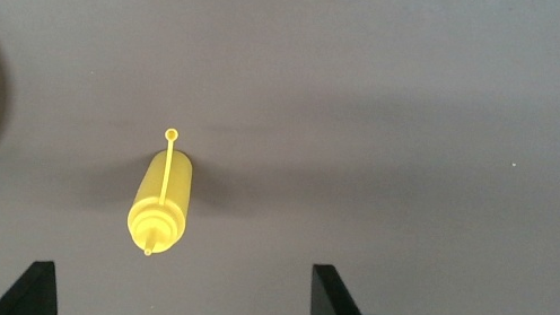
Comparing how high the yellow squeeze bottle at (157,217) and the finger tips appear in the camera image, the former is higher.
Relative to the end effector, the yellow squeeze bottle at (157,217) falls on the left.
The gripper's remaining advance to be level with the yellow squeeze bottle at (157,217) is 18 cm.
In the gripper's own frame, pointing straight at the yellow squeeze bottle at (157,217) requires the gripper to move down.
